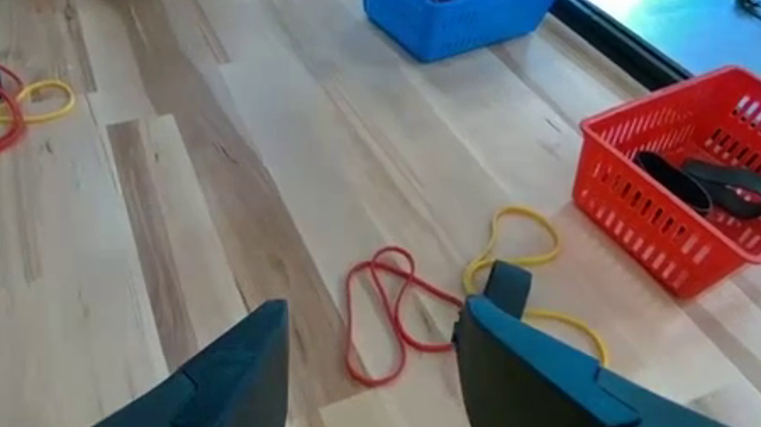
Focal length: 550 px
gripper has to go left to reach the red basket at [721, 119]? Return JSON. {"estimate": false}
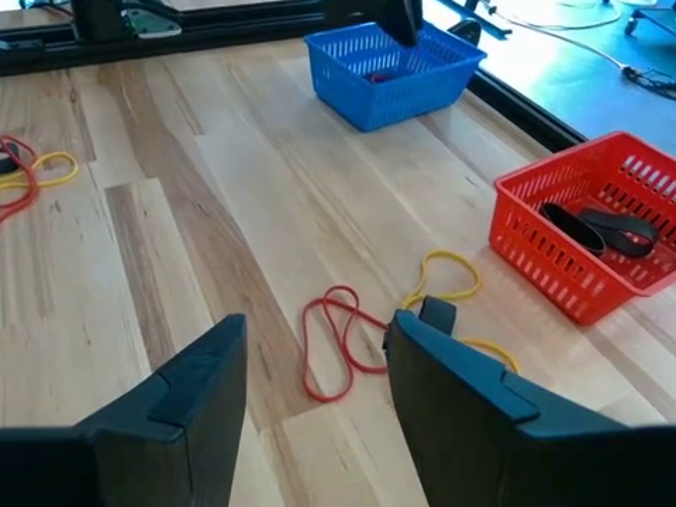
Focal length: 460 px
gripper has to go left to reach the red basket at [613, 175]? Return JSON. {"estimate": false}
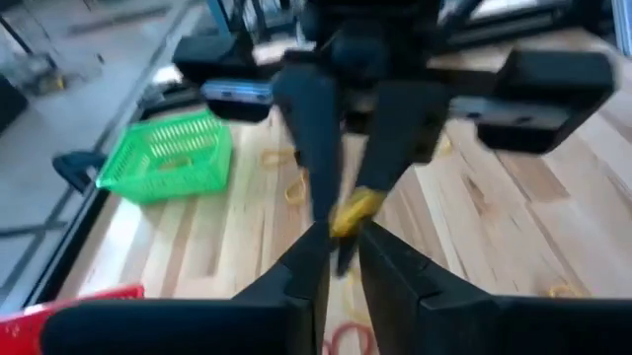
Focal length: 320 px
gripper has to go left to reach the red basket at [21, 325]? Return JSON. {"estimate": true}
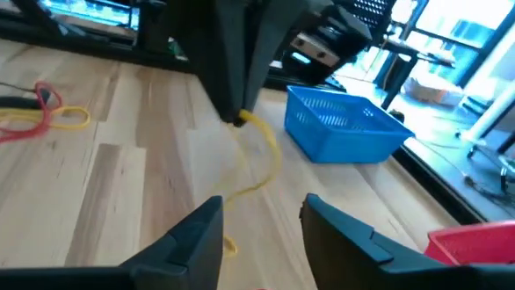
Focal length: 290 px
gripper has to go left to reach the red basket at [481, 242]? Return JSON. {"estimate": false}
